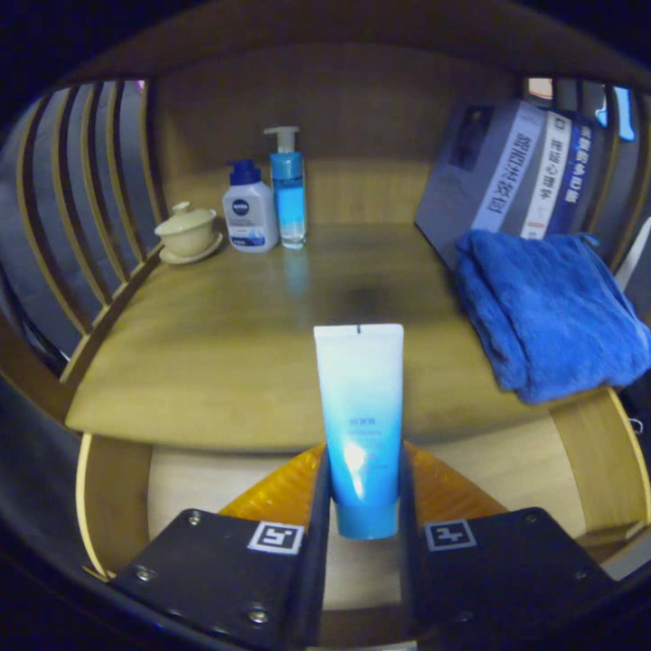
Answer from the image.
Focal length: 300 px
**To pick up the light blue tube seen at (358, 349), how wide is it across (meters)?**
Roughly 0.030 m.

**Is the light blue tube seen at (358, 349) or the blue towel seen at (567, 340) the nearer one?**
The light blue tube, I think.

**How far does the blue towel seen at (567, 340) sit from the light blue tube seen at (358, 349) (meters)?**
It comes to 0.160 m.

